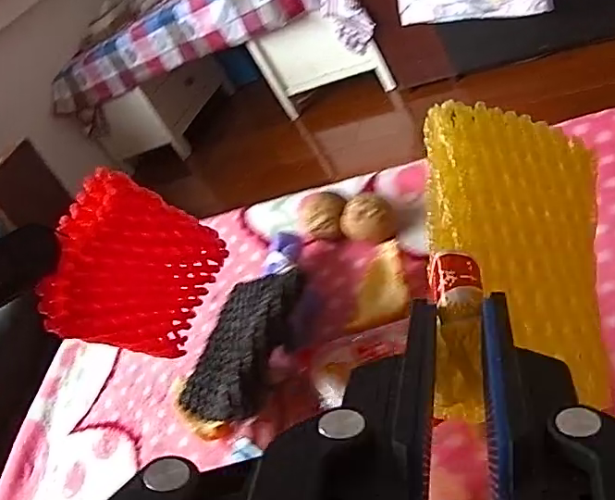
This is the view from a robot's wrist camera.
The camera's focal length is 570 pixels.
<question>Along the viewing direction, how far away is the point at <551, 144>? A rough figure will do.</question>
<answer>Approximately 0.14 m.</answer>
<question>Report the depth value at the point at <507, 378>. A rough figure will do.</question>
<answer>Approximately 0.09 m.</answer>
<question>Need the closer of the point at <22, 117> and the point at <462, 75> to the camera.</question>
<answer>The point at <462, 75>.</answer>
<question>What's the range from the camera to the point at <407, 81>? A rough figure will do.</question>
<answer>Approximately 1.54 m.</answer>
<question>Find the depth of the point at <314, 351>. A rough figure will do.</question>
<answer>Approximately 0.30 m.</answer>
<question>What is the distance between the camera and the point at <465, 318>? A rough figure will do.</question>
<answer>Approximately 0.11 m.</answer>
